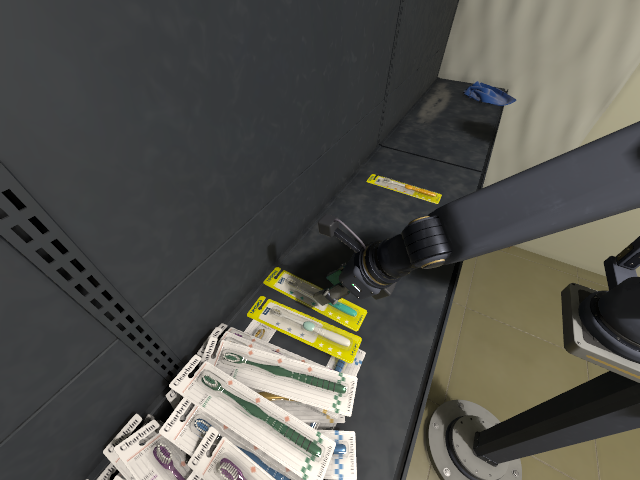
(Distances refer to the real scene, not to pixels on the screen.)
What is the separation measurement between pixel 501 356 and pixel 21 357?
5.859 ft

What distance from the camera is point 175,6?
255mm

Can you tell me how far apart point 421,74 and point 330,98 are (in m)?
0.862

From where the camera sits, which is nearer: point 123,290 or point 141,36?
point 141,36

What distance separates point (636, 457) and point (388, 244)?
173.5 centimetres

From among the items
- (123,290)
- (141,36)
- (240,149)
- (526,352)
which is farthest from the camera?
(526,352)

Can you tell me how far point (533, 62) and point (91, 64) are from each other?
71.53 inches

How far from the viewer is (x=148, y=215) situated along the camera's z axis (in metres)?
0.307

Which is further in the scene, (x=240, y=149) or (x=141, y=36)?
(x=240, y=149)

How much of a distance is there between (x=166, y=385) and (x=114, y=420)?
77 millimetres

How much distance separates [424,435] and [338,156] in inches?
49.01

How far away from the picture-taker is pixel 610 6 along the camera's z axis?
114.0cm

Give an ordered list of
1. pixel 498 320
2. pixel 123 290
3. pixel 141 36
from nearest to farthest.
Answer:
pixel 141 36, pixel 123 290, pixel 498 320

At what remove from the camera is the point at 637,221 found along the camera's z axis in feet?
5.114

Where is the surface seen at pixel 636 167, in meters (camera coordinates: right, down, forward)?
(0.247, -0.057, 0.218)

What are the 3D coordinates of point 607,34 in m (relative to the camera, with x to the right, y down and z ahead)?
(1.224, -0.875, 1.186)

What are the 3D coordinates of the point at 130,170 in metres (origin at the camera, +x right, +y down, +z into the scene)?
(-0.185, -0.068, 0.272)

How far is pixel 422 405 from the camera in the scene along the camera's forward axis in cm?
42.5

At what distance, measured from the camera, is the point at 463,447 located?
43.14 inches

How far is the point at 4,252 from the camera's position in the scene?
8.35 inches

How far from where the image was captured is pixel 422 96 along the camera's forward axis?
1.340 metres

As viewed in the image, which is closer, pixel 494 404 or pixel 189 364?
pixel 189 364

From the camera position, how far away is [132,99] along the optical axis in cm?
25.1
